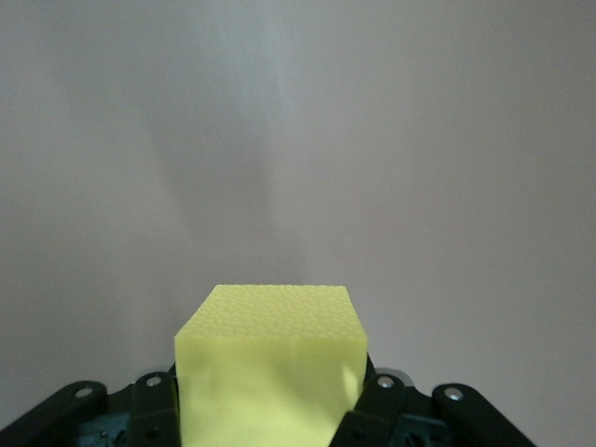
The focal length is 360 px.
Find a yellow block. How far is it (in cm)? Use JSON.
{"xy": [272, 356], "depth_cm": 11.6}
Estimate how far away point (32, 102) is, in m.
0.26
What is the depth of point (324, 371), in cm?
11.7
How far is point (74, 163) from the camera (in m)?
0.27
